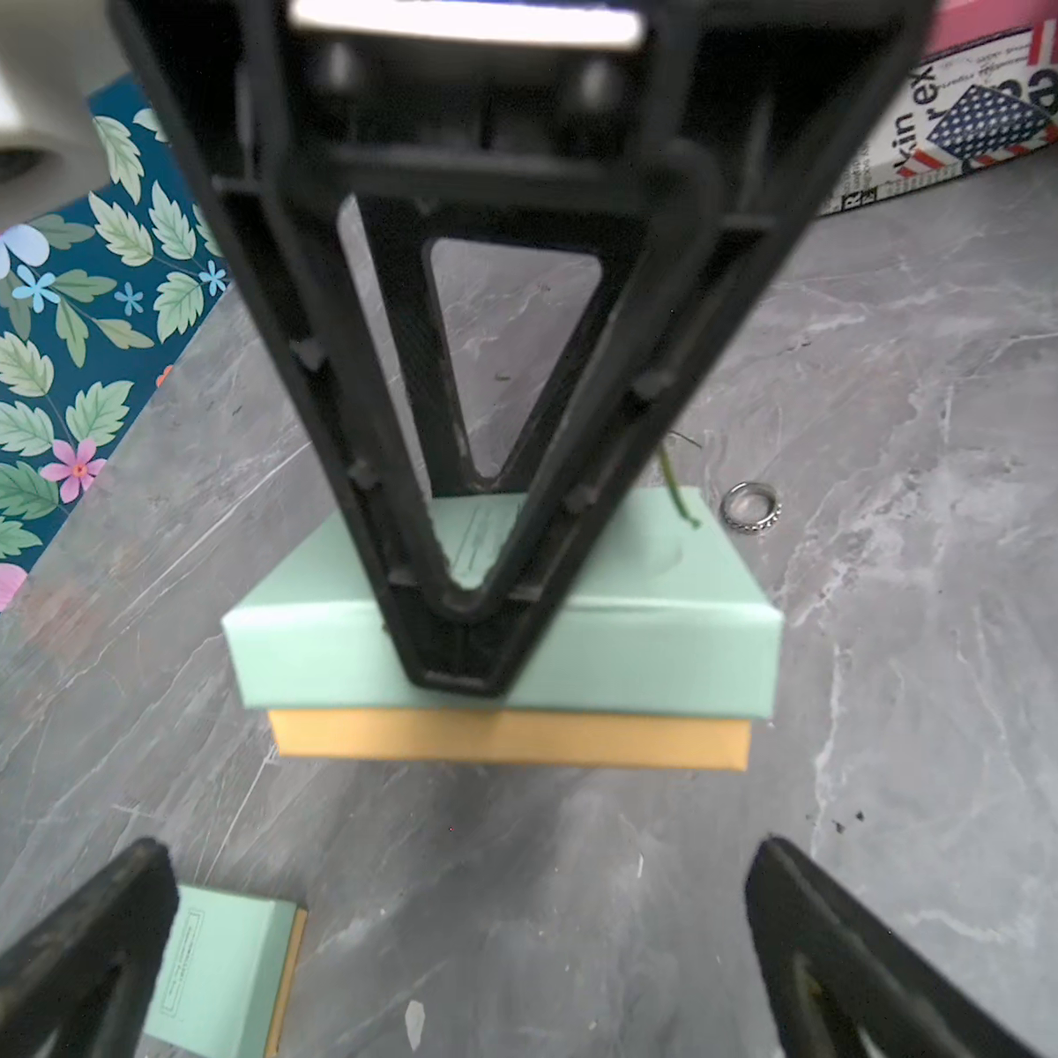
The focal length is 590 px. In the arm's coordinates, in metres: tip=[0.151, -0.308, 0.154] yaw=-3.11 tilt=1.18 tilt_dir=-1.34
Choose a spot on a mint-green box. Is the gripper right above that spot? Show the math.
Mint-green box: pixel (659, 641)
Going straight down, the gripper lands at: (663, 949)
Gap right in the image: about 0.038 m
Gap up in the image: about 0.020 m
Image right, in the arm's axes = (cos(yaw), sin(yaw)) = (cos(-3.11), sin(-3.11)) = (-1.000, -0.032)
Image up, in the arm's axes = (-sin(yaw), cos(yaw)) = (0.032, -1.000)
Move = gap right * image right + gap up * image up = 0.038 * (-1.000, -0.032) + 0.020 * (0.032, -1.000) = (-0.037, -0.021) m
New position = tip + move = (0.151, -0.308) + (-0.037, -0.021) = (0.114, -0.329) m
Distance to move = sqrt((-0.037)^2 + (-0.021)^2) = 0.043 m
Lined up (within 0.02 m)? 0.043 >= 0.02, so no
